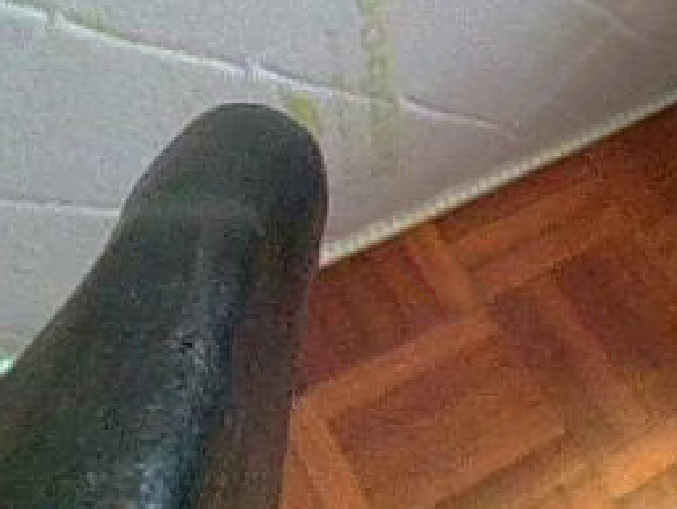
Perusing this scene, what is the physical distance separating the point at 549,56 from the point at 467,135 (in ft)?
0.251

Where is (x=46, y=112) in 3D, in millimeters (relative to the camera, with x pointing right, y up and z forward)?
(-133, 66, 505)

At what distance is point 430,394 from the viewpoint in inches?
28.02

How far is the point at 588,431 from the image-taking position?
69.3 centimetres

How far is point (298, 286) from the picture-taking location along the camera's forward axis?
0.313ft

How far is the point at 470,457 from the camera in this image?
27.17 inches

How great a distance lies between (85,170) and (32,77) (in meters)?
0.071

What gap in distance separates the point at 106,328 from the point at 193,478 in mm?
12

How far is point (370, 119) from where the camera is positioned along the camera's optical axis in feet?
2.084

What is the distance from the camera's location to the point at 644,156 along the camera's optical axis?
78.9 cm

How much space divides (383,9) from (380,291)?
0.811 ft

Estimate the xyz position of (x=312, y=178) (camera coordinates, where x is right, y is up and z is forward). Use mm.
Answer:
(-2, 7, 102)

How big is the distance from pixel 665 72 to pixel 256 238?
2.411 ft

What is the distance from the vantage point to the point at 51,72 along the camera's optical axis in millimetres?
488

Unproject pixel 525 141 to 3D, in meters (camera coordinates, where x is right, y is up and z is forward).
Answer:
(0.131, 0.080, 0.745)

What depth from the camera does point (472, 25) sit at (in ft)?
1.978

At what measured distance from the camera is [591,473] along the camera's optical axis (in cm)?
67.9
